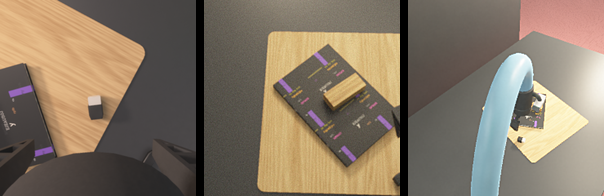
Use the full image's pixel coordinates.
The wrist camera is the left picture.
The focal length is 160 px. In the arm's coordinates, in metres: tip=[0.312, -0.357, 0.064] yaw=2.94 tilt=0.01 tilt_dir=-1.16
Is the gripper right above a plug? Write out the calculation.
Plug: at (95, 107)
Where the gripper would land: (94, 112)
Offset right in the picture ≈ 0.002 m
Offset up in the picture ≈ 0.006 m
Picture right, in the arm's axes = (cos(yaw), sin(yaw)) = (cos(2.94), sin(2.94)) = (-0.980, 0.200)
Picture up, in the arm's axes = (-sin(yaw), cos(yaw)) = (-0.200, -0.980)
Move = offset right · picture right + offset up · picture up = 0.002 · (-0.980, 0.200) + 0.006 · (-0.200, -0.980) = (-0.003, -0.005) m
Goal = tip + move = (0.312, -0.357) + (-0.003, -0.005) = (0.309, -0.362) m
Length of the move = √((-0.003)² + (-0.005)²) = 0.006 m
Lined up (within 0.02 m)? 0.006 < 0.02, so yes
